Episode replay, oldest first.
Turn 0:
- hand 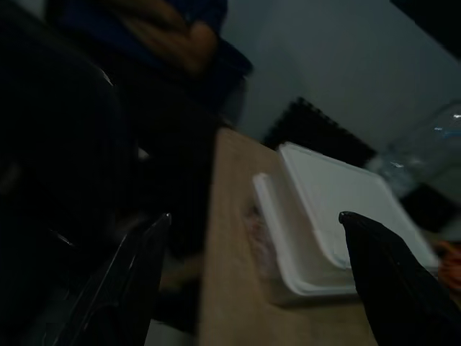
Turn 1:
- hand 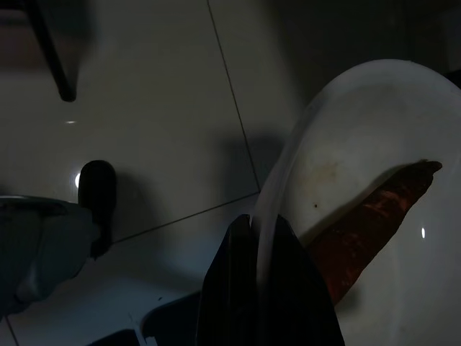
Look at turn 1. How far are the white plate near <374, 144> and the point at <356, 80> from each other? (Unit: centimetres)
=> approximately 5.4 centimetres
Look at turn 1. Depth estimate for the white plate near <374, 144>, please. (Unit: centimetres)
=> approximately 15.5 centimetres
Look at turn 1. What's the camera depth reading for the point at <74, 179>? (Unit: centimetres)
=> approximately 59.7 centimetres
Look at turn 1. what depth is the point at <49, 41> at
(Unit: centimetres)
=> approximately 50.0 centimetres
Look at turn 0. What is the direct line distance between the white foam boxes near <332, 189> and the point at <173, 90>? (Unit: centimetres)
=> approximately 65.2 centimetres
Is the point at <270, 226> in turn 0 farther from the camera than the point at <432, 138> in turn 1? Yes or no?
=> yes
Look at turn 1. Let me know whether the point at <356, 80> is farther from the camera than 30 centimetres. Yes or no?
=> no
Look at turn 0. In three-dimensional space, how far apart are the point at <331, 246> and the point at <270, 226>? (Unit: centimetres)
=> approximately 7.9 centimetres
